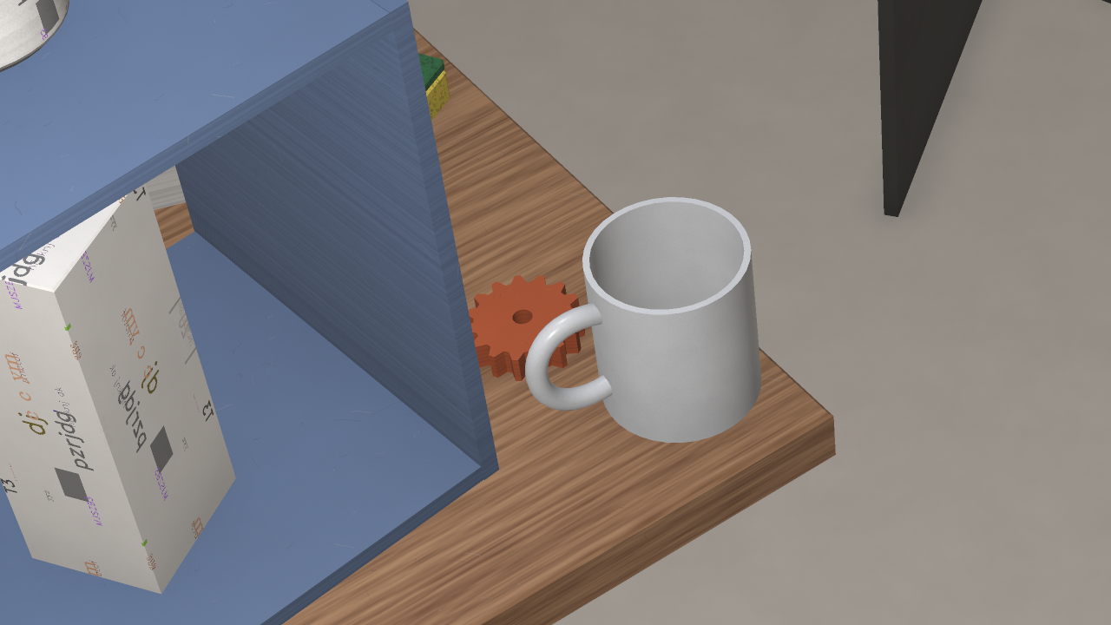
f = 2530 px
- closer one (the box near <106, 403>, the gear near <519, 324>): the box
- measured distance the mug near <668, 351> to the box near <106, 403>: 9.5 inches
- the mug near <668, 351> camera distance: 42.6 inches
- depth at the surface at <299, 207>: 44.0 inches
- the surface at <204, 265> → the gear near <519, 324> length: 6.6 inches
- depth of the surface at <204, 265>: 48.4 inches
